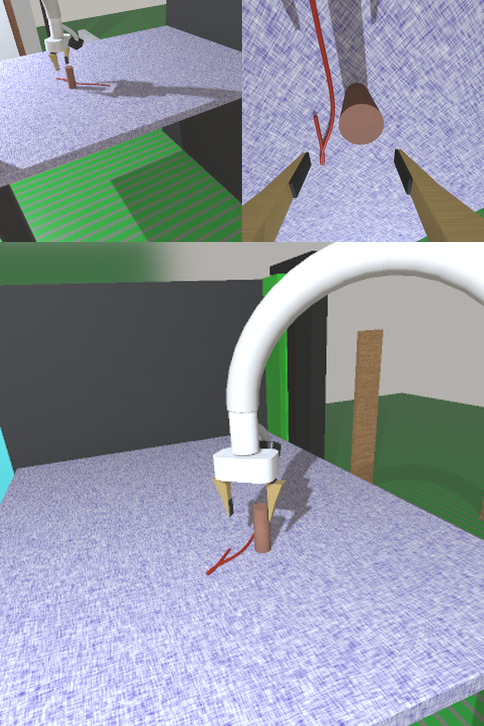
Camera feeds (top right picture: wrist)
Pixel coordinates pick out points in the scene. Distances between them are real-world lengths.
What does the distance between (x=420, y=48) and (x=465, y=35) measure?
4.4 cm

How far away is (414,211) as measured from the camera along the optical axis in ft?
0.830

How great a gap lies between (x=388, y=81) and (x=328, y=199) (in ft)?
0.705

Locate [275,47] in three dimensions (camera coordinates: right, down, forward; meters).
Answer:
(-0.087, -0.073, 0.125)

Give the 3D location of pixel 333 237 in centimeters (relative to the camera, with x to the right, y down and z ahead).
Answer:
(-6.4, 24.6, 27.3)

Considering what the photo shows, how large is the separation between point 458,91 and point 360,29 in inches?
5.17

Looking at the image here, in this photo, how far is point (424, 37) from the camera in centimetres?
13.3

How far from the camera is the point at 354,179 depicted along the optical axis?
0.207 m

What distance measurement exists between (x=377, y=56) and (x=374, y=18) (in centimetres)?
3.2

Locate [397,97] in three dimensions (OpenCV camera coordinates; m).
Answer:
(0.040, -0.028, 0.157)

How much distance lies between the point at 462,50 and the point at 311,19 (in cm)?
15.4

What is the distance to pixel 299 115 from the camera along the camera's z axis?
156 mm

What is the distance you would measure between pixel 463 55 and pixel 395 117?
0.095m

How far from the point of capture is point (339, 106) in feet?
0.509

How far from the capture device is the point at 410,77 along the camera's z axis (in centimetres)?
14.8

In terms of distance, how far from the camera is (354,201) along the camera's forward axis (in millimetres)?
230

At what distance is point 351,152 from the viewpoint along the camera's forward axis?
7.30 inches

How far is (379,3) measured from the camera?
0.390ft
